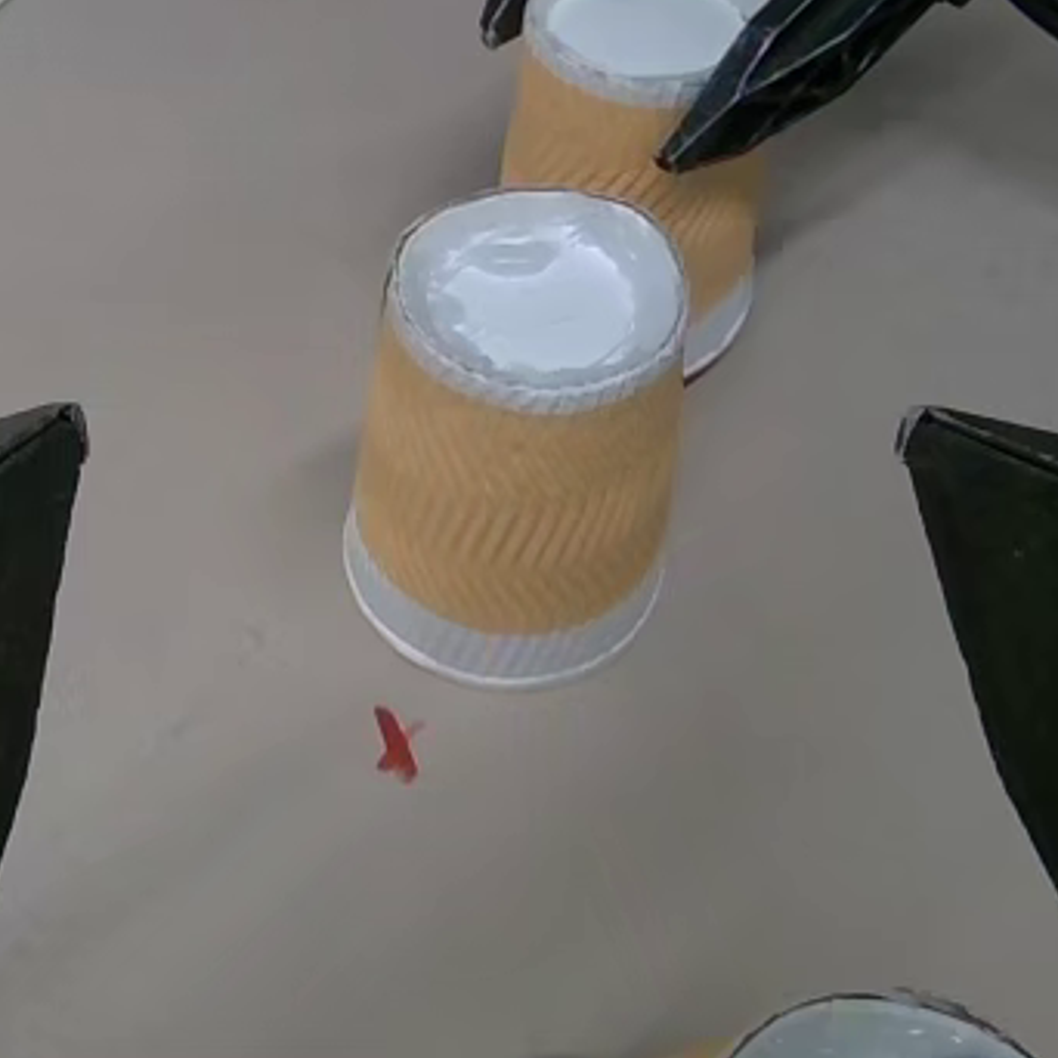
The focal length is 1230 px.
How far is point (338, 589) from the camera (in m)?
0.264
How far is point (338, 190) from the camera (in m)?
0.347
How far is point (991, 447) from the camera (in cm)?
8.8
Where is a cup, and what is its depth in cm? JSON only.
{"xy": [515, 490], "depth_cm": 20.9}
